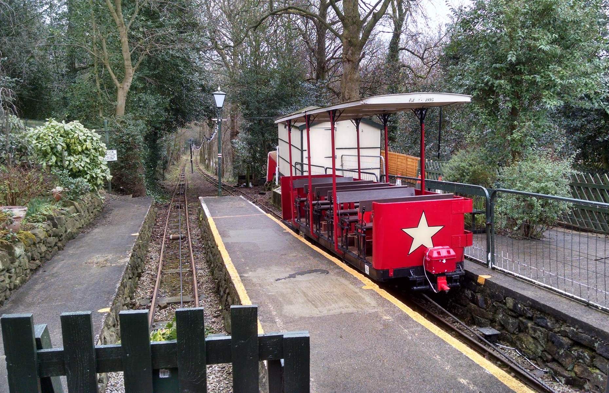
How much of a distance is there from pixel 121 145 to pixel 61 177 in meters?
5.37

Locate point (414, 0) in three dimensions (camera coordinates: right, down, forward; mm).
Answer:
(4193, -7516, 16500)

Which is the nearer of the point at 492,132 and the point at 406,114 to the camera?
the point at 492,132

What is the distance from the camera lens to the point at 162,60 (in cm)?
1789

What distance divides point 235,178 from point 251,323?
25.2 metres

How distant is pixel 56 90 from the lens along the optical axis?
18.7 metres

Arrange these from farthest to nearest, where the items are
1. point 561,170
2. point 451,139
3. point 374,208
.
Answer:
point 451,139
point 561,170
point 374,208

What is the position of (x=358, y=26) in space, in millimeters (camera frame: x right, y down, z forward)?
(1814, -5763, 14602)

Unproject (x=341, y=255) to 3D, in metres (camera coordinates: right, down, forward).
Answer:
(0.57, 0.93, 6.72)

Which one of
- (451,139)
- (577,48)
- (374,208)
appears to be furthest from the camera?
(451,139)

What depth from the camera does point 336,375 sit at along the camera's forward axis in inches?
132

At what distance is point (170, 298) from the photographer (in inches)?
282

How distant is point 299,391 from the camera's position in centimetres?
177

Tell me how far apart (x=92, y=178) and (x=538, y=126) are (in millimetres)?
10980

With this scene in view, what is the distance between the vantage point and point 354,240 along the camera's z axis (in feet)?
22.5

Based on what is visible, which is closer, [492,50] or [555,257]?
[555,257]

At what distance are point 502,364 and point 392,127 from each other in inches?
652

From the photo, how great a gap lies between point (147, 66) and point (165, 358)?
18308 millimetres

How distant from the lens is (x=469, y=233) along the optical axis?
18.6ft

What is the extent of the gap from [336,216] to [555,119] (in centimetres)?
823

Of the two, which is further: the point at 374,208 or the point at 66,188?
the point at 66,188

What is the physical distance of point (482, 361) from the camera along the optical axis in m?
3.52

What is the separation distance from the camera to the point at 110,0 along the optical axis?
49.7 ft
